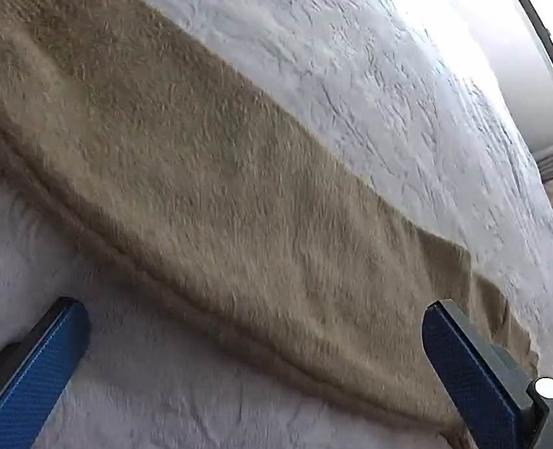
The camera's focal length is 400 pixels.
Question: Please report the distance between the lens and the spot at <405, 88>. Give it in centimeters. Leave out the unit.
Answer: 37.8

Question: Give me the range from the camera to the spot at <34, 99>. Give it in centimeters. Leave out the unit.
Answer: 9.2

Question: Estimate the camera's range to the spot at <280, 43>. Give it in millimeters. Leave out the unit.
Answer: 225

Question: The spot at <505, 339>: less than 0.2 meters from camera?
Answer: No

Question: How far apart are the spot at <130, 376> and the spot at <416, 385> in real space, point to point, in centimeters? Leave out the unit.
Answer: 14.8

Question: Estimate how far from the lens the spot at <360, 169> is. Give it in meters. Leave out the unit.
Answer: 0.238

